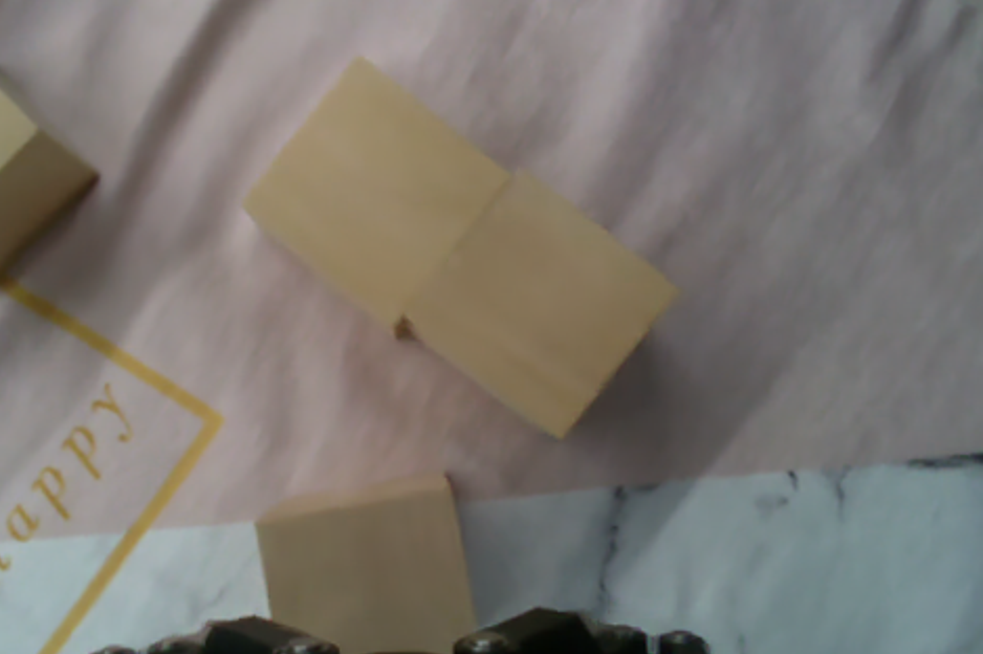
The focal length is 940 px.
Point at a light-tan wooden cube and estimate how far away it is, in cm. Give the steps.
Pixel: (539, 304)
Opposite edges: (459, 242), (617, 366)
Span in pixels = √((617 - 459)² + (366 - 242)²) = 201 px
True span ≈ 6.0 cm
Depth = focal length × true span / span in pixels = 940 × 6.0 / 201 = 28.1 cm
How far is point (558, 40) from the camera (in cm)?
34.7
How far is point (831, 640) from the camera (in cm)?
33.7
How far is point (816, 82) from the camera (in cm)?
34.7
